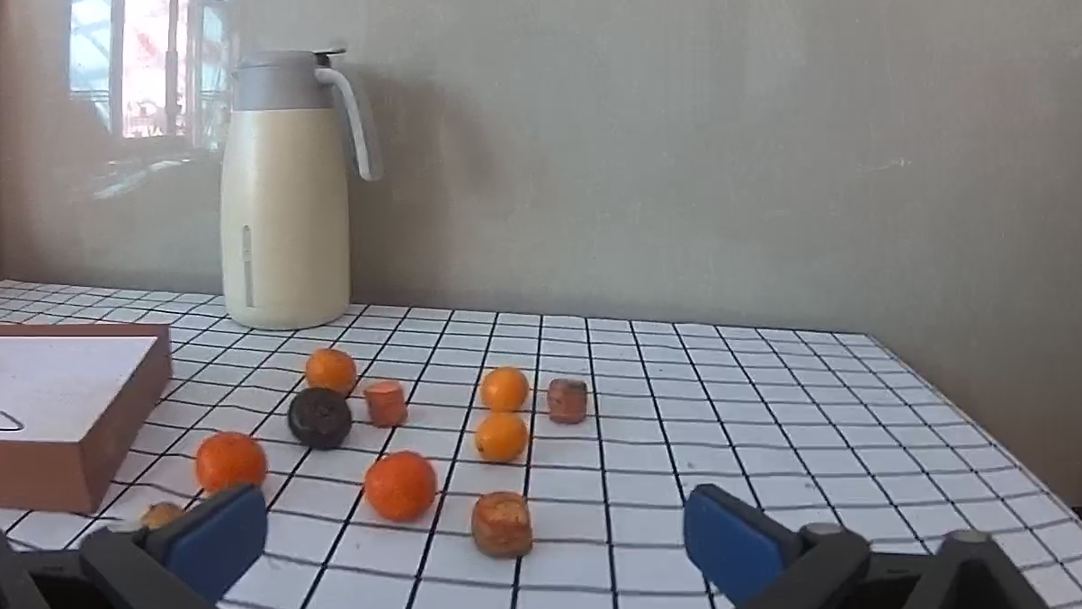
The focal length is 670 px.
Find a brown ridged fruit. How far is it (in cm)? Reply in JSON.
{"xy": [501, 523], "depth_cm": 32.0}
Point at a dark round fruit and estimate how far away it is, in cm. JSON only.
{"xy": [321, 418], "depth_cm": 42.0}
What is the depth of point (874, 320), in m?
0.70
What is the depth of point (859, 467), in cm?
40.6
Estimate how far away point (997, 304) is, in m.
0.67
